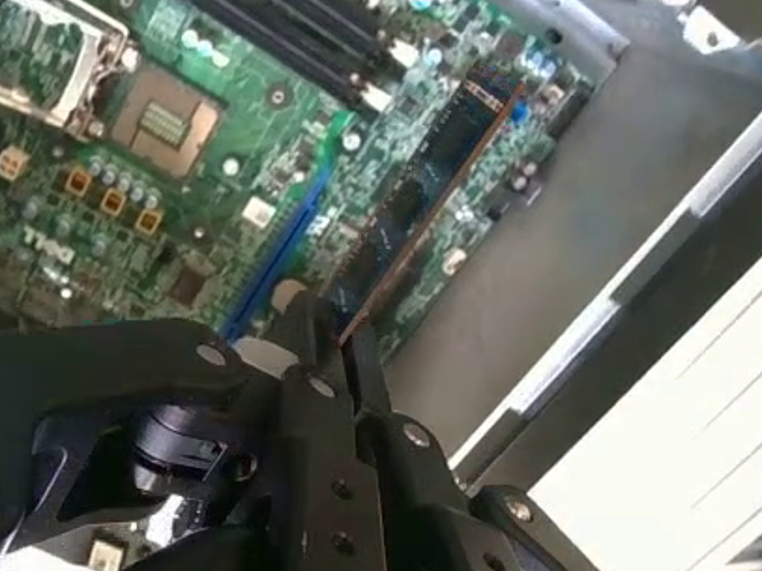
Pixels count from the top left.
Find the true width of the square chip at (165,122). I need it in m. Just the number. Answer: 0.040
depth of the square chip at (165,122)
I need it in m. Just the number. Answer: 0.336
